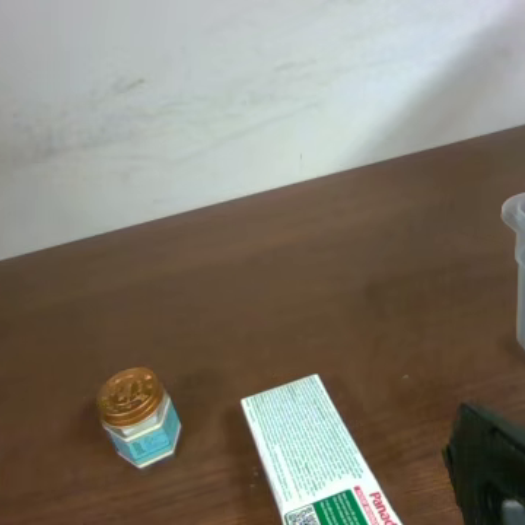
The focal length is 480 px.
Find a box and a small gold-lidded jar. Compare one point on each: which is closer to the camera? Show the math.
Box: at (328, 493), depth ≈ 22.1 cm
Small gold-lidded jar: at (133, 401), depth ≈ 27.9 cm
Depths: 22.1 < 27.9
Closer: box
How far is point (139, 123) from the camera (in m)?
0.561
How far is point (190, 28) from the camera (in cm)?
51.5
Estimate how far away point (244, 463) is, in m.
0.283
